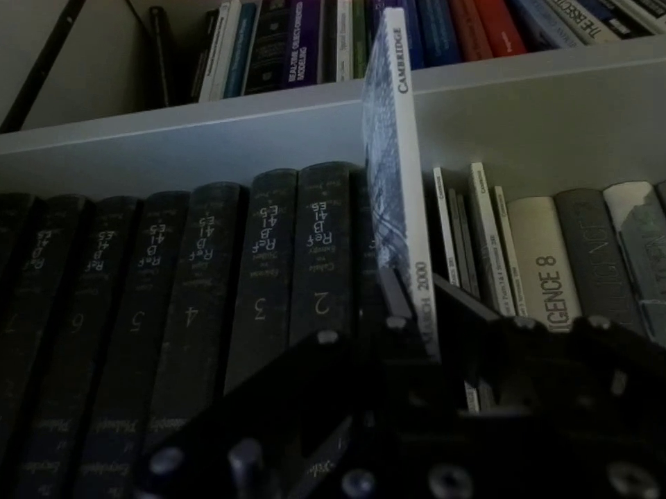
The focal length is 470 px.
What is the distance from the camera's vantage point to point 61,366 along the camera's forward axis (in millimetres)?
368

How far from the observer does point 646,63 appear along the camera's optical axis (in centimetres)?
30.6

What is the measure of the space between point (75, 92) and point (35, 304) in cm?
31.2

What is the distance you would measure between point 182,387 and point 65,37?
482 millimetres

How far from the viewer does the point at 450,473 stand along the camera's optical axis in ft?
0.237

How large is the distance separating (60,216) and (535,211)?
17.08 inches

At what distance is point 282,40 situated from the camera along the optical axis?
1.967ft

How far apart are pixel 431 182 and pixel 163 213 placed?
241 mm

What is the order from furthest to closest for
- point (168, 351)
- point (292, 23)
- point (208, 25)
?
point (208, 25), point (292, 23), point (168, 351)

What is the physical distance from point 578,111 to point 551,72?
4.4 cm

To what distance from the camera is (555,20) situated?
544 millimetres

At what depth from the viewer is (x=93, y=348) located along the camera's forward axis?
371 mm

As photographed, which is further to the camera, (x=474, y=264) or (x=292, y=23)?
(x=292, y=23)

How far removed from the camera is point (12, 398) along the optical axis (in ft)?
1.151

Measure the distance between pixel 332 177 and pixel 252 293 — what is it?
0.378ft

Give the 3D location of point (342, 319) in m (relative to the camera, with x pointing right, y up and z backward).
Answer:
(0.006, -0.048, -0.326)

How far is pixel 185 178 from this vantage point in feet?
1.390

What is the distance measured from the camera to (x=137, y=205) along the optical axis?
444mm

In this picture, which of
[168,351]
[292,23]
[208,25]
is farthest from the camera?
[208,25]

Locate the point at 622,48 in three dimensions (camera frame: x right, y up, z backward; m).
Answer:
(0.190, 0.132, -0.315)

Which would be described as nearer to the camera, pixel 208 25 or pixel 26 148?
pixel 26 148

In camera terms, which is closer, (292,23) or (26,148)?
(26,148)

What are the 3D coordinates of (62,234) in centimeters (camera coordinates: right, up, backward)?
(-24.5, 1.4, -42.5)
